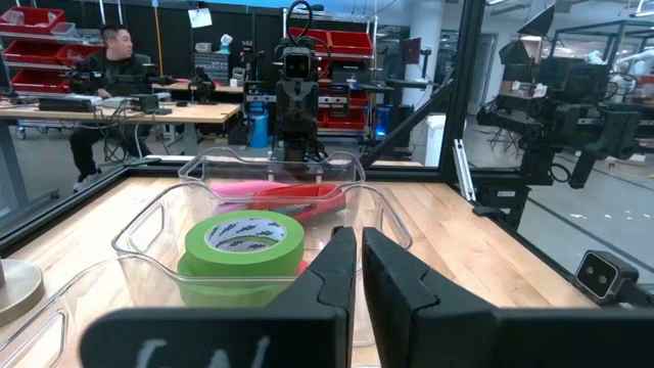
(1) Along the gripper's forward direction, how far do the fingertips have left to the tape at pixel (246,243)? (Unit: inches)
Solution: 8
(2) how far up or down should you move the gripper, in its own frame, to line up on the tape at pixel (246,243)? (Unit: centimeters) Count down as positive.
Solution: 12
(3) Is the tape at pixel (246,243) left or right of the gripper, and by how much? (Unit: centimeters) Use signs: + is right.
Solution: -10
